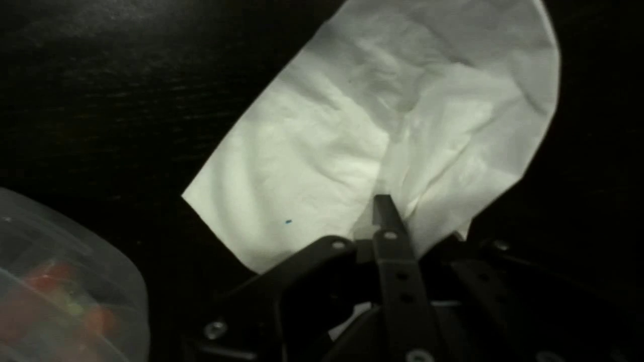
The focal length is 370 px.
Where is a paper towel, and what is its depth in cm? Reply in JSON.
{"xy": [301, 146], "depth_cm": 15.7}
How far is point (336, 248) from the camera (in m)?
0.118
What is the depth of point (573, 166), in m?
0.181
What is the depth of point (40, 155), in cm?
16.0
